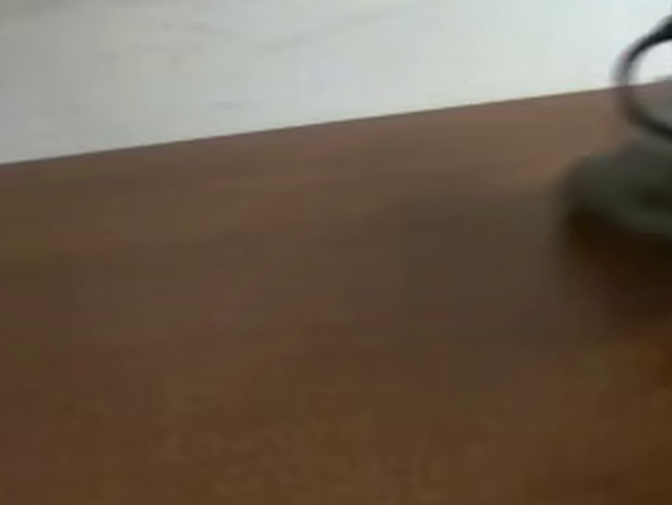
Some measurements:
Compared to point (231,384), how much farther from the lens is point (260,190)? Tell me briefly.
Point (260,190) sits 0.164 m further back.

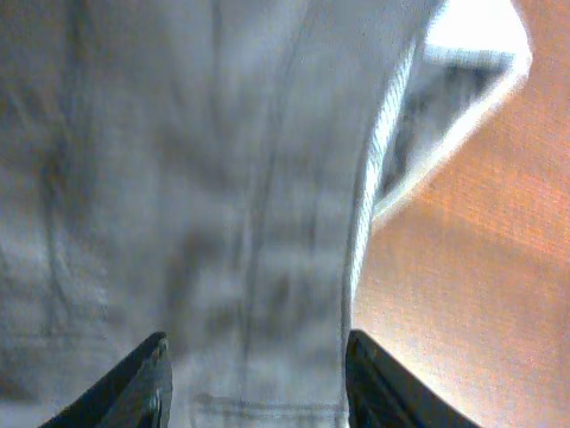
Compared to point (189,299), how much farther from the lens is point (520,394)? Tell me briefly.
Point (520,394) sits 0.062 m further back.

